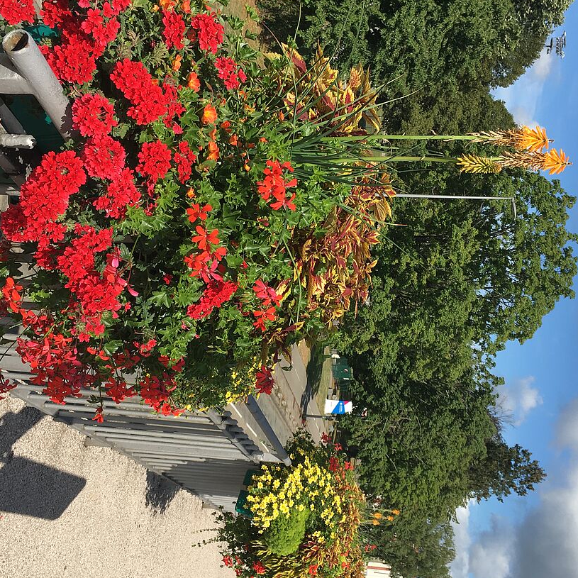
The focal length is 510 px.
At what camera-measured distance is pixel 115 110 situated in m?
2.42

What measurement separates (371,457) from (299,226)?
12648 millimetres

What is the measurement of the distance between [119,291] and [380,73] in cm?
1401

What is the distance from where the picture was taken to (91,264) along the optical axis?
7.99ft

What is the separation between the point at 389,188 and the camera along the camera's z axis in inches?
138

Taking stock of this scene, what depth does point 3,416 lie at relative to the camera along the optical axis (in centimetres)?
465

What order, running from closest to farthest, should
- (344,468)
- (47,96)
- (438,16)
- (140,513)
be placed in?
(47,96) → (140,513) → (344,468) → (438,16)

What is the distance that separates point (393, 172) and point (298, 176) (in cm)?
67

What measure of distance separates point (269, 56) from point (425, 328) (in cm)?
818

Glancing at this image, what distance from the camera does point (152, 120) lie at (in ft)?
7.62

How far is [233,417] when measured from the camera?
5.10 m

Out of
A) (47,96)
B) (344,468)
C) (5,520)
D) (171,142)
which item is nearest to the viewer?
(47,96)

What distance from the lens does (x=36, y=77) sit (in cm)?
199

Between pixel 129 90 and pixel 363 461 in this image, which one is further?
pixel 363 461

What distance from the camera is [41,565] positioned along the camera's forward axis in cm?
505

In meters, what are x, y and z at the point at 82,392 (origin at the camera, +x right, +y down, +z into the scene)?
(-1.89, 0.95, 4.68)

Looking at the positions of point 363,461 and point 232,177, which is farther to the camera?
point 363,461

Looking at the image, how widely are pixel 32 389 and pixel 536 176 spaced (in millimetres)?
10381

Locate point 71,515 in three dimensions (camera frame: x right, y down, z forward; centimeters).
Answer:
(-237, 246, 557)

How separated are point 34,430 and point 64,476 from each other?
30.4 inches

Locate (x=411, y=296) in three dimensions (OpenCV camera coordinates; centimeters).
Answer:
(260, 16, 1083)

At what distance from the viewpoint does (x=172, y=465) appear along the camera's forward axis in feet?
23.5
